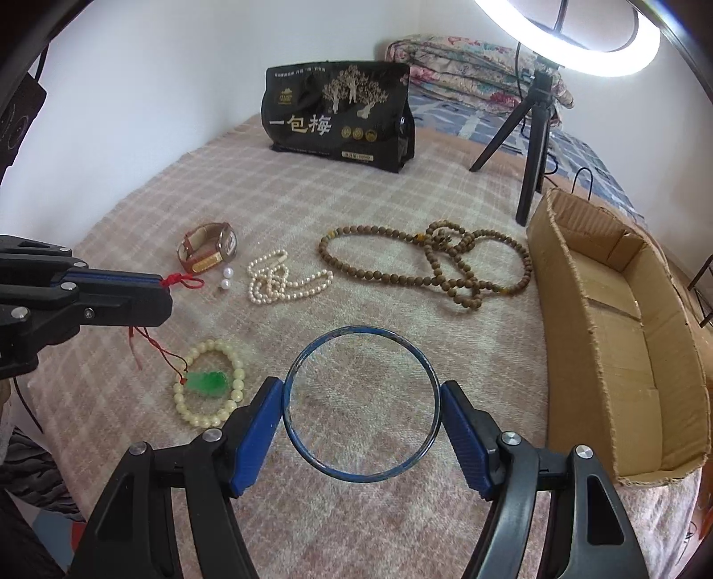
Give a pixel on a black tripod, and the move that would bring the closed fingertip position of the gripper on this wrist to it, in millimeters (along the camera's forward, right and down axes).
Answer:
(532,147), offset (105, 206, -228)

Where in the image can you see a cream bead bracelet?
(238, 375)

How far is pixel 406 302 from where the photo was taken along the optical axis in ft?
0.64

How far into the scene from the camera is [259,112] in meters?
0.52

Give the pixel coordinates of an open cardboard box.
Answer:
[624,338]

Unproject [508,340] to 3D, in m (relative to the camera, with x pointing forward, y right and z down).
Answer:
(0.176, 0.108, 0.023)

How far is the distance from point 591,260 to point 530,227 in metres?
0.09

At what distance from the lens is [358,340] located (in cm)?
17.8

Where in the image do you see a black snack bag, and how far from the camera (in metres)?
(340, 113), 0.302 metres

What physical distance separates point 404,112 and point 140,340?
14.58 inches

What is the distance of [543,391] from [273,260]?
9.25 inches

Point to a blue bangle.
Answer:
(288, 418)

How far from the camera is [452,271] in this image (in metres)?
0.22

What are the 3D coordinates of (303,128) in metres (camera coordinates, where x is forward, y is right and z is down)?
(0.337, -0.081, -0.269)

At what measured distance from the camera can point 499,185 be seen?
0.32 metres

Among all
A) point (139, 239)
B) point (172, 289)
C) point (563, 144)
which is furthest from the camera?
point (563, 144)

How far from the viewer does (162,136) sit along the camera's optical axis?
0.34m

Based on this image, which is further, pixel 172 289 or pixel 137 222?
pixel 137 222

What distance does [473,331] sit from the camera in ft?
0.59

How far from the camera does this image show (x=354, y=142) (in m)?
0.32

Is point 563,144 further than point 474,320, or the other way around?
point 563,144

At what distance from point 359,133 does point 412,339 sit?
0.920ft
